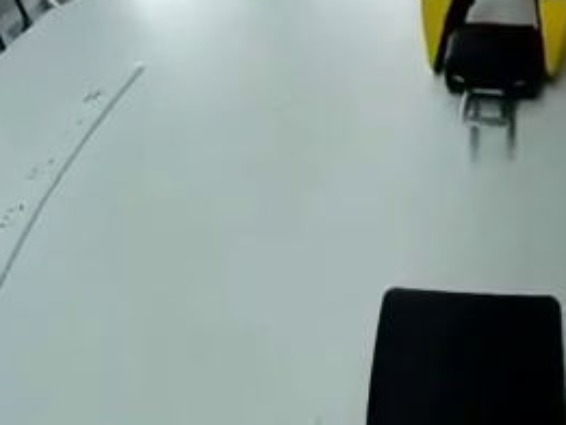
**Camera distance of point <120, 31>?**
Around 471 millimeters.

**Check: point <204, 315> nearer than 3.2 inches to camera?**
no

